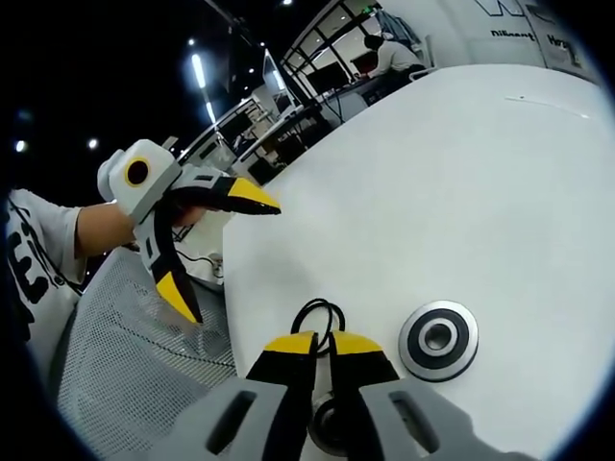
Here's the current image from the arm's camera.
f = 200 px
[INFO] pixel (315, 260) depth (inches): 7.8
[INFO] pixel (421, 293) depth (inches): 4.4
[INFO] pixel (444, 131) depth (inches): 8.8
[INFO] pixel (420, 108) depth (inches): 13.1
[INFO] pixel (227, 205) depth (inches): 6.6
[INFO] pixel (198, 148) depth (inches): 151.3
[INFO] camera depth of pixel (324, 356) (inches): 4.8
